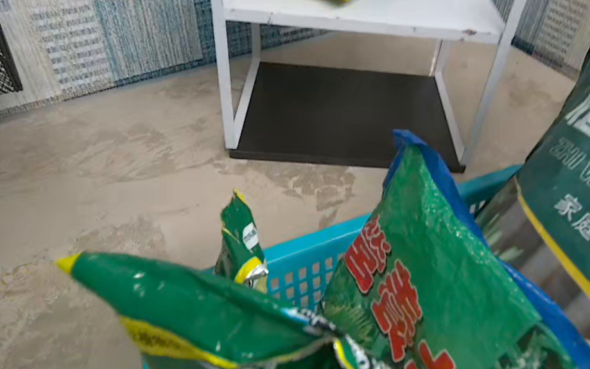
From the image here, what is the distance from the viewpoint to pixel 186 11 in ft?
2.184

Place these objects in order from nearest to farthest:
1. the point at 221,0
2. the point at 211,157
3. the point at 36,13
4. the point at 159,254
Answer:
the point at 221,0, the point at 159,254, the point at 211,157, the point at 36,13

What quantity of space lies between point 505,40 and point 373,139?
0.203 metres

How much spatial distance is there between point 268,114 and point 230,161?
8.9 centimetres

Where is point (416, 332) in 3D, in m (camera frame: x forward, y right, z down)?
(0.173, 0.050, 0.056)

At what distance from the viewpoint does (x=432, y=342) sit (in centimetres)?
16.4

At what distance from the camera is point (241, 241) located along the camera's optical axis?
225mm

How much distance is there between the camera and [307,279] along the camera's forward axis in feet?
1.064

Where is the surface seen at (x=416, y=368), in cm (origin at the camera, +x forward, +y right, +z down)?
(17.1, 5.0, 6.9)

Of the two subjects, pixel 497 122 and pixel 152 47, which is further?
pixel 152 47

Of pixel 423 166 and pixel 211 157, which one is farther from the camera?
pixel 211 157

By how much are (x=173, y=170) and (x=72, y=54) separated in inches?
9.35

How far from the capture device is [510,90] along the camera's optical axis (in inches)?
25.31

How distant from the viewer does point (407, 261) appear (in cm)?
18.2

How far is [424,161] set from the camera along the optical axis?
18.8 cm

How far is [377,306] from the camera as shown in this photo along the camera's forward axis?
0.203 metres

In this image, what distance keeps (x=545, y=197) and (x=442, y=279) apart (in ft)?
0.361

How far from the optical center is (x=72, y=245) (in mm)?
455

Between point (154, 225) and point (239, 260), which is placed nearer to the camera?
point (239, 260)

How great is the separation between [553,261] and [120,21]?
61.2cm

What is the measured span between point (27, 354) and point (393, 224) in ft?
1.077

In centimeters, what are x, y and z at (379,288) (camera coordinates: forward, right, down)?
(20.2, 4.0, 4.6)

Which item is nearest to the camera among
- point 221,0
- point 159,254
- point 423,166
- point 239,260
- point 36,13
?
point 423,166
